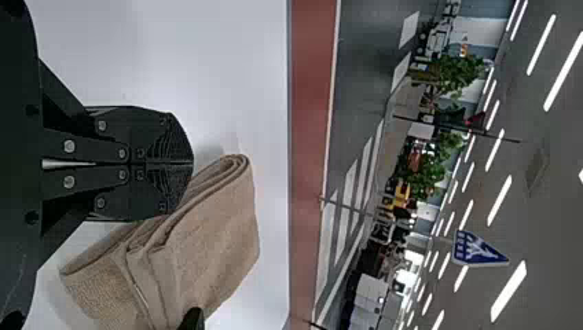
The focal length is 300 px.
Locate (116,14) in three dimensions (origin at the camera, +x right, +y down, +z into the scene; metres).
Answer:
(-0.133, -0.113, 0.224)

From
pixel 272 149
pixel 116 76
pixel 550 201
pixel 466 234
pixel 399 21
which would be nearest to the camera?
pixel 116 76

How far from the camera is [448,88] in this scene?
813.1 centimetres

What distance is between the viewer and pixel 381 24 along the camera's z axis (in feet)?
13.773

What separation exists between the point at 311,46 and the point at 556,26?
6370 mm

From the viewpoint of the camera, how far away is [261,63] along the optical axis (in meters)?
0.405

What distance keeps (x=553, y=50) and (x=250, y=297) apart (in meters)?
7.516

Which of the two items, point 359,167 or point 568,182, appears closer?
point 568,182

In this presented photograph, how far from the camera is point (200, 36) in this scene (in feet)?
0.982

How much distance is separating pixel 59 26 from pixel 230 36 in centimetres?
17.3

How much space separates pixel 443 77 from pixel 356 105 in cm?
532.9

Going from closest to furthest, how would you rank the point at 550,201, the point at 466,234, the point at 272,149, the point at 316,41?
the point at 272,149 < the point at 316,41 < the point at 466,234 < the point at 550,201

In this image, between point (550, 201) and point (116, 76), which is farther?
point (550, 201)

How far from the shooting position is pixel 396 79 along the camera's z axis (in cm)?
655.7

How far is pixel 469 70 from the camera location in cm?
819.2

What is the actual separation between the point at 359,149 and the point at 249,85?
469.5 cm

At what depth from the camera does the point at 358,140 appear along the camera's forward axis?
4.713m

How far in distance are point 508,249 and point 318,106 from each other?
4367 millimetres

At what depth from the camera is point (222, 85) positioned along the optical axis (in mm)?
350

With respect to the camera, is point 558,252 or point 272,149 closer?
point 272,149

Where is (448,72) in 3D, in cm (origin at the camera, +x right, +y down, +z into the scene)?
(434.3, -253.0, 816.5)

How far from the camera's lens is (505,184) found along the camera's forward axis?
5.970 m

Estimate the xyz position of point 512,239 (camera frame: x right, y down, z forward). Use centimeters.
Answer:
(365.2, 126.3, 488.1)
